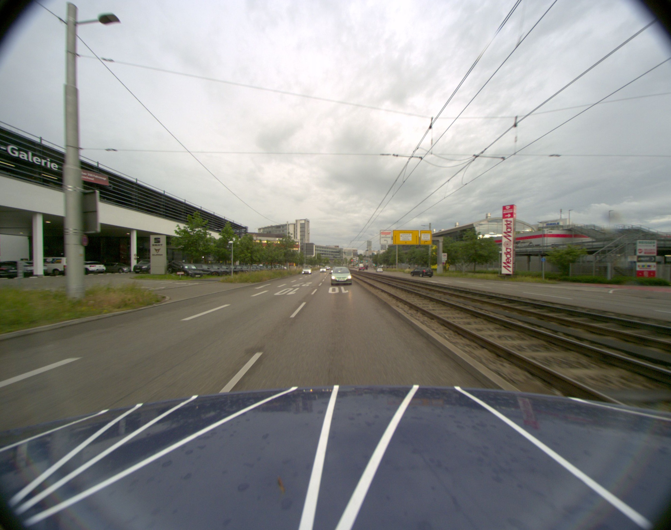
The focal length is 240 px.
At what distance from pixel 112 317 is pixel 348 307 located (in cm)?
856

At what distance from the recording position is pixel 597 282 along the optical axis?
84.5 feet

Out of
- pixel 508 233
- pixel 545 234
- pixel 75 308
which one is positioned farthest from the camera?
pixel 545 234

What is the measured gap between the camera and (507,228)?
3096cm

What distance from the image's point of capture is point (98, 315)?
8316mm

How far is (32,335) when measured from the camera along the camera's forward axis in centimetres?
625

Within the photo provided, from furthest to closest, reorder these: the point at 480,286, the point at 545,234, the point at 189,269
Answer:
1. the point at 545,234
2. the point at 189,269
3. the point at 480,286

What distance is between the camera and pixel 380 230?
44230mm

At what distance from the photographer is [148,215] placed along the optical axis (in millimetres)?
34320

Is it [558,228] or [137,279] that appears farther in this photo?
[558,228]

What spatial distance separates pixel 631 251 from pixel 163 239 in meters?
50.9

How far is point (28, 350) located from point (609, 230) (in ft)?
274

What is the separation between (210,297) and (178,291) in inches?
125

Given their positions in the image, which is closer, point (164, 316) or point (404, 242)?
point (164, 316)

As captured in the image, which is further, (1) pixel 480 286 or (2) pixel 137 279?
(2) pixel 137 279

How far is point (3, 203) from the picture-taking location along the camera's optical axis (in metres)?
19.2

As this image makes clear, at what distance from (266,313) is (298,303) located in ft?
6.98

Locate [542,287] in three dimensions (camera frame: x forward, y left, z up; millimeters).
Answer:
(20780, -18107, -1706)

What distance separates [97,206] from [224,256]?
121ft

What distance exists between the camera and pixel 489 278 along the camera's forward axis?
32.3 m

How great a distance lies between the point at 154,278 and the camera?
78.3ft

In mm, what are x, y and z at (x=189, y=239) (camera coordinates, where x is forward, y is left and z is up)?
(31945, 19954, 3780)

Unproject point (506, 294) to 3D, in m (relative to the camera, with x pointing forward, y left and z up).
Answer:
(13.50, -9.71, -1.56)
